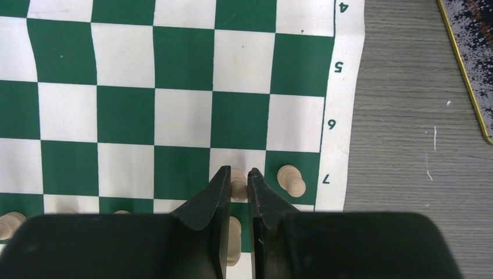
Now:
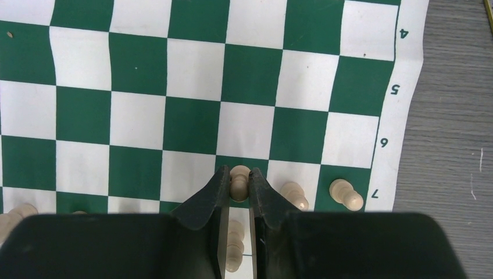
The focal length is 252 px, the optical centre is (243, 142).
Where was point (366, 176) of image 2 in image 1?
[315, 161]
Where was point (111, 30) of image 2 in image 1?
[29, 16]
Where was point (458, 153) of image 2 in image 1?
[411, 132]
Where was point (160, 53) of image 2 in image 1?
[84, 40]
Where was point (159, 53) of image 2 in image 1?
[83, 39]
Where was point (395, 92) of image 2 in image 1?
[339, 69]
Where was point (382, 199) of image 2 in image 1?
[334, 185]
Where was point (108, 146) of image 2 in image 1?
[39, 141]
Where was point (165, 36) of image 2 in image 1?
[89, 20]
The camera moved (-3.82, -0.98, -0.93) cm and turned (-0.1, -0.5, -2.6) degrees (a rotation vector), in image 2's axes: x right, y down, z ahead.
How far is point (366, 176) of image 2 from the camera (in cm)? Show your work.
In image 1: (315, 161)
Lens distortion: small
With the camera's turn undone = (315, 161) rotated by (0.1, 0.5, 2.6) degrees = (316, 164)
Shift in x = 316 - 366 = -50 px
Pixels from centre = 316 - 243 = 73 px
Depth = (focal length · move right - pixels from centre · move ahead) / shift = (252 · (-3.82) - 73 · (-0.93)) / (-50) = (-962.64 - (-67.89)) / (-50) = -894.75 / (-50) = 17.9 cm
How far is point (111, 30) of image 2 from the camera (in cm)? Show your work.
In image 1: (29, 16)
Lens distortion: small
With the camera's turn undone = (29, 16) rotated by (0.1, 0.5, 2.6) degrees = (38, 7)
Shift in x = 38 - 111 = -73 px
Pixels from centre = 38 - 243 = -205 px
Depth = (focal length · move right - pixels from centre · move ahead) / shift = (252 · (-3.82) - (-205) · (-0.93)) / (-73) = (-962.64 - 190.65) / (-73) = -1153.29 / (-73) = 15.8 cm
